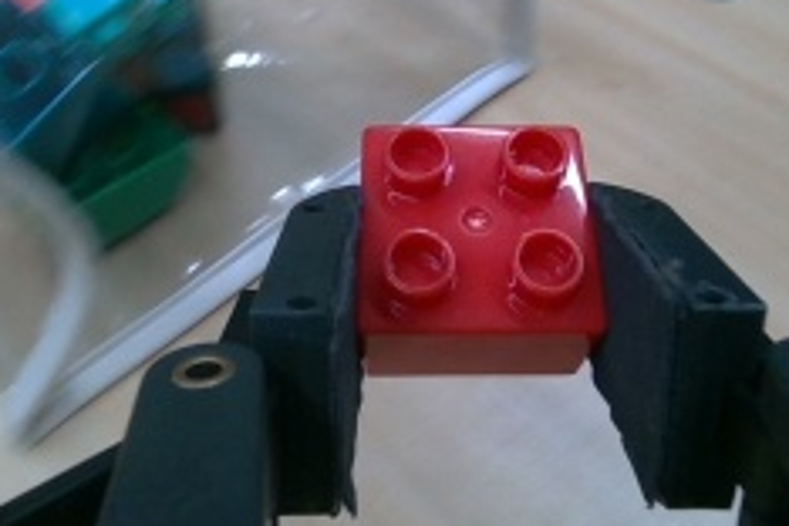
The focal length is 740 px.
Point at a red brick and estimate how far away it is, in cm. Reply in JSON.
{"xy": [477, 247], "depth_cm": 9.4}
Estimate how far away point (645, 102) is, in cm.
26.6
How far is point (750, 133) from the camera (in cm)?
25.8
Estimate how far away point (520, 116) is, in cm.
25.9
